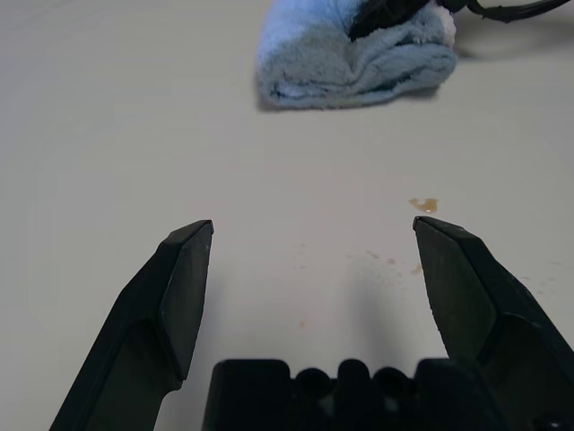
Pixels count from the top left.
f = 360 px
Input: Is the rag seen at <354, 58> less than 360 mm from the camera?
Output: yep
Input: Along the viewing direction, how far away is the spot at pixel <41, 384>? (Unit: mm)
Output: 153
